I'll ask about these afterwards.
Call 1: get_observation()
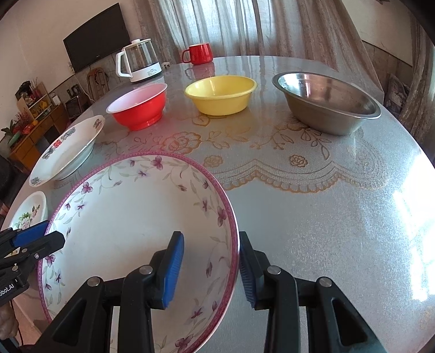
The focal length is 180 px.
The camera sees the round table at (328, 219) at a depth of 130 millimetres.
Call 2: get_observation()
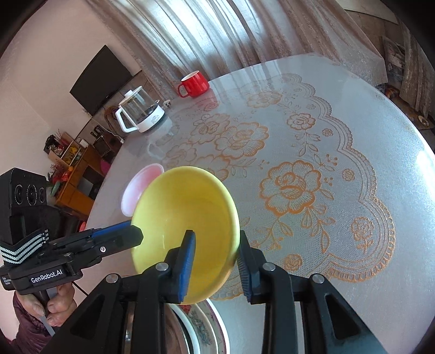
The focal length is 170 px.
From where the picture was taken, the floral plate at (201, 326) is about 116 millimetres away.
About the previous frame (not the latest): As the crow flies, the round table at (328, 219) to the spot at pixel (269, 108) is 202 millimetres.
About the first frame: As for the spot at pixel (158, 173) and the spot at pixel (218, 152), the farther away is the spot at pixel (218, 152).
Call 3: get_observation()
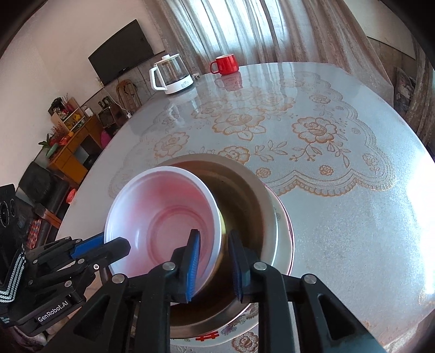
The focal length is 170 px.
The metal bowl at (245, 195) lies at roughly 132 millimetres from the camera.
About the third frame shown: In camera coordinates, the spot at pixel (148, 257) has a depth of 153 millimetres.
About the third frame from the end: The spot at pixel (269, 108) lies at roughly 268 millimetres from the camera.
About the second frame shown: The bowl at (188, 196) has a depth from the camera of 153 millimetres.
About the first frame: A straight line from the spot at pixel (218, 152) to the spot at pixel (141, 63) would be 585 millimetres long.
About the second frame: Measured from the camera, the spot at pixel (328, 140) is 227 millimetres away.
